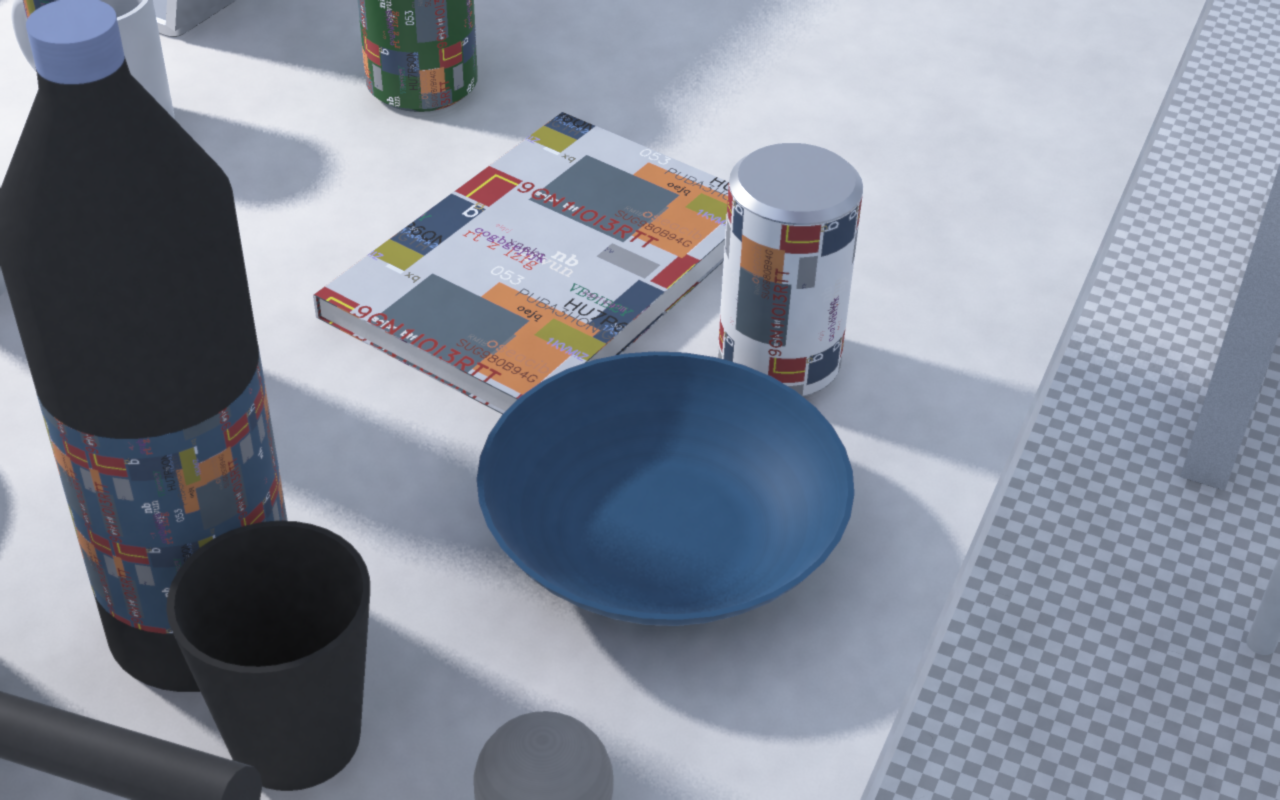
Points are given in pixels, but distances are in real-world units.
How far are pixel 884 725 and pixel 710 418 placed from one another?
0.191 m

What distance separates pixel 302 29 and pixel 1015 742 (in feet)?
3.019

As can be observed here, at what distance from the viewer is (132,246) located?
0.628 metres

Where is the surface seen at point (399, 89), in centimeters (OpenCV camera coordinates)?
(-15.0, -19.4, 111.0)

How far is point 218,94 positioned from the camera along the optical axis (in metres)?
1.136

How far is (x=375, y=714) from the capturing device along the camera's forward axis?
77.9 cm

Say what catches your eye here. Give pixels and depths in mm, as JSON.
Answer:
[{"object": "book", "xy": [536, 263], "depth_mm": 987}, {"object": "cup", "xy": [272, 621], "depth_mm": 761}]

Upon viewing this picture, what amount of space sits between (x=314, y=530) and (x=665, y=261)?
326mm

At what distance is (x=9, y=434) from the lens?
2.964ft

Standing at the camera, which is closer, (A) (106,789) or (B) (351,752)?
(A) (106,789)

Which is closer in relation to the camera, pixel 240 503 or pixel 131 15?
pixel 240 503

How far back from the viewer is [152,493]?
701mm

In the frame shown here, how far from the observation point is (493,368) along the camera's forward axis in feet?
3.025

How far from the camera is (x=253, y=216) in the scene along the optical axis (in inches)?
41.03

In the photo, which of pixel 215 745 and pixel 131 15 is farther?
pixel 131 15

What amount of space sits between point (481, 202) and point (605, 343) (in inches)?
5.64

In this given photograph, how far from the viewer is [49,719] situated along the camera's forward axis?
613 mm

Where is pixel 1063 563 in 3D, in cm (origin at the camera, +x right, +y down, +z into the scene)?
(43.0, 16.6, 180.7)
